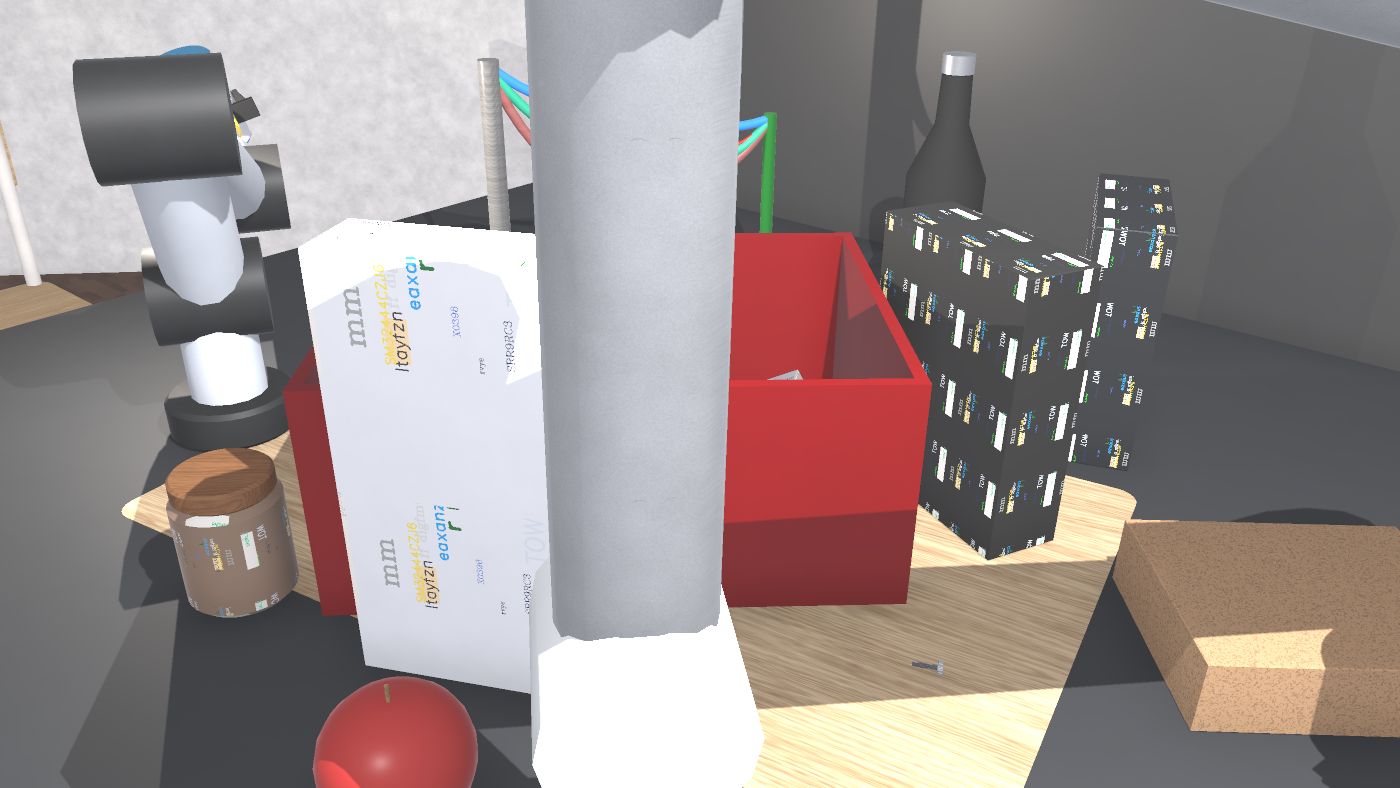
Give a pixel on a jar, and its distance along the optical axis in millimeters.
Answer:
[231,532], 705 millimeters

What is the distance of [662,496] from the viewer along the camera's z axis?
0.358 meters

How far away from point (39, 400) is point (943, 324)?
82.9cm

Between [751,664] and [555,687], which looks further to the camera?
[751,664]

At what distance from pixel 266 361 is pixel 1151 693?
0.863 meters

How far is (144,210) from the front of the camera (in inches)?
31.40

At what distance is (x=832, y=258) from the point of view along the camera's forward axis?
951 mm

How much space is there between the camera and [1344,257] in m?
1.106

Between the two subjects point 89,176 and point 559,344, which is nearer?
point 559,344

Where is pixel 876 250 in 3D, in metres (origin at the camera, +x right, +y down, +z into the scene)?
(0.230, -0.187, 1.427)

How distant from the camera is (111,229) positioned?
358.8 cm

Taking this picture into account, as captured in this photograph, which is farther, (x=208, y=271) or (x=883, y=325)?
(x=208, y=271)

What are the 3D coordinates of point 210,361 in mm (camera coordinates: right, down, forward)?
(-413, -27, 922)

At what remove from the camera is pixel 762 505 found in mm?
718

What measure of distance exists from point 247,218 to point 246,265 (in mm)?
173

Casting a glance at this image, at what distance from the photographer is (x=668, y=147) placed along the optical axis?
30.7 cm

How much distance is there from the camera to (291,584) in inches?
29.75

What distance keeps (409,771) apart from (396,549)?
0.148 metres
